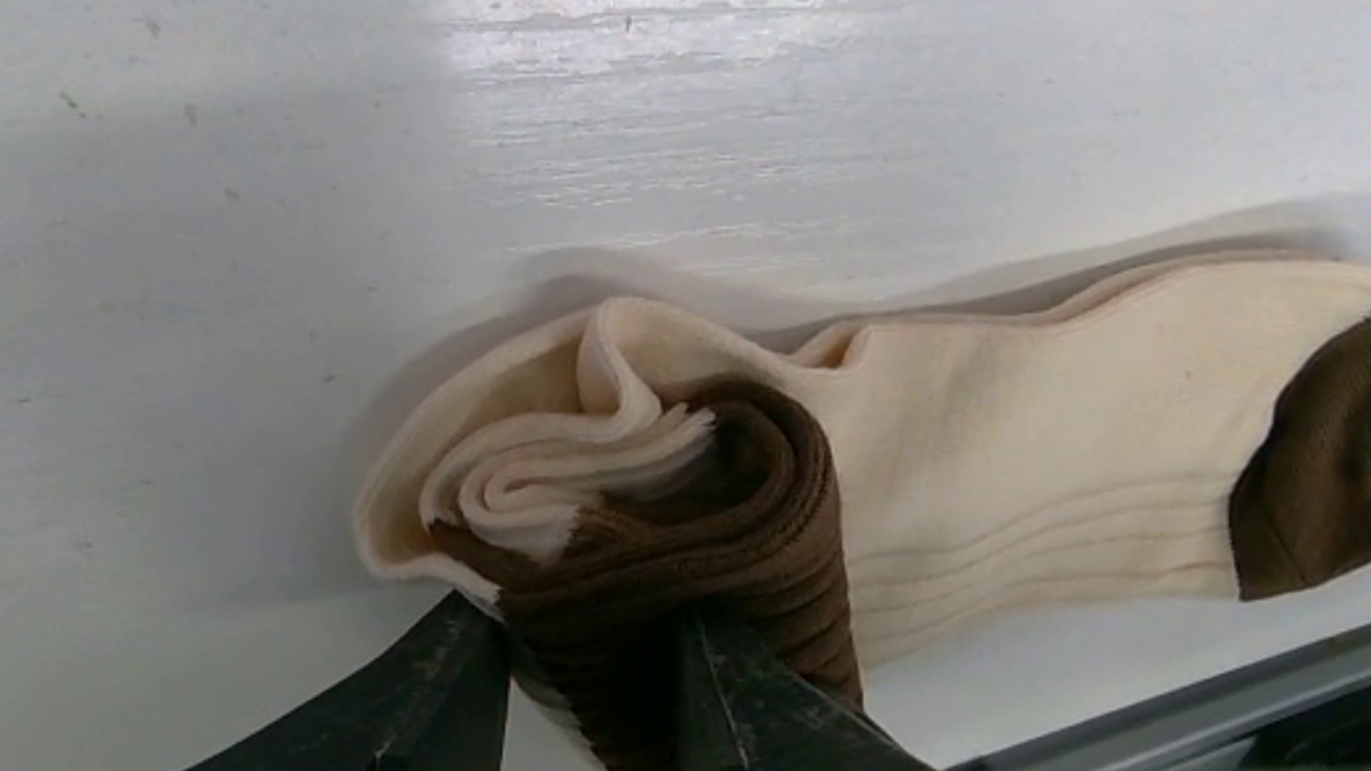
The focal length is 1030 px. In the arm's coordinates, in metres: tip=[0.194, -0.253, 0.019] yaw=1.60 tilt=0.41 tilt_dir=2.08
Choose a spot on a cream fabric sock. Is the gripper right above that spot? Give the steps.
Cream fabric sock: at (1051, 456)
Going straight down, the gripper lands at: (588, 595)
Error right in the image ~ 0.089 m
Error up in the image ~ -0.005 m, ignoring height (the point only appears above the landing spot because of the viewpoint)
Image right, in the arm's axes = (cos(yaw), sin(yaw)) = (cos(1.60), sin(1.60)) = (-0.029, 1.000)
Image up, in the arm's axes = (-sin(yaw), cos(yaw)) = (-1.000, -0.029)
Move = error right * image right + error up * image up = 0.089 * (-0.029, 1.000) + (-0.005) * (-1.000, -0.029) = (0.002, 0.089) m
New position = tip + move = (0.194, -0.253) + (0.002, 0.089) = (0.196, -0.164) m
Distance to move = sqrt(0.002**2 + 0.089**2) = 0.089 m
Lined up (within 0.02 m)? 0.089 >= 0.02, so no
